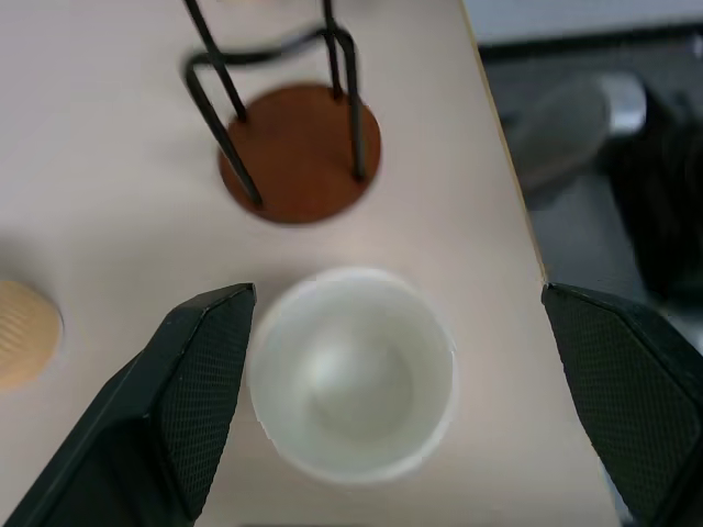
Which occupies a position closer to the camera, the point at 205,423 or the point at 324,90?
the point at 205,423

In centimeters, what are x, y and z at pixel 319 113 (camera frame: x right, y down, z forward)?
(-2.1, -10.0, 28.4)

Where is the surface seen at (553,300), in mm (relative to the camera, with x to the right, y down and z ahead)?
(47, 8, 101)

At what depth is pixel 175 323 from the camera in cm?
7.5

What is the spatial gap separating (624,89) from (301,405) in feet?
1.283

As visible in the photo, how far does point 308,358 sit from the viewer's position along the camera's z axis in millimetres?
241

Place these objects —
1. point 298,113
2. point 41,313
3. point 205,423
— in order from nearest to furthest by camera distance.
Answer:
point 205,423
point 41,313
point 298,113

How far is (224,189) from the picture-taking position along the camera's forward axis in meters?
0.274

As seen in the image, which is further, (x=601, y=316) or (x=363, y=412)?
(x=363, y=412)

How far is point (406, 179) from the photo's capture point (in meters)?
0.274

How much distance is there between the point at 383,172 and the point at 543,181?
0.796ft

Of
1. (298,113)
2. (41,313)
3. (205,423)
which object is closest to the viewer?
(205,423)

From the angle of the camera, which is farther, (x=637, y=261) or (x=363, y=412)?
(x=637, y=261)

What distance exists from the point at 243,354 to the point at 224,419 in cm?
1.6

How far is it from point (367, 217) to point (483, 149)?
91mm

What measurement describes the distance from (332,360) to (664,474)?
18.6 cm

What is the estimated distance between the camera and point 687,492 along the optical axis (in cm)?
6.2

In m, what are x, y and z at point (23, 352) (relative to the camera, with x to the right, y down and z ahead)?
(-0.169, 0.045, 0.220)

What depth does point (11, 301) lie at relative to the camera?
202 millimetres

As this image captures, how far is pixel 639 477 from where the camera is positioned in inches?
2.72

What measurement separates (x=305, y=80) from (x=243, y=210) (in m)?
0.103

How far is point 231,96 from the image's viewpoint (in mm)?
273

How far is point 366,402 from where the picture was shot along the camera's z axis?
0.762 feet
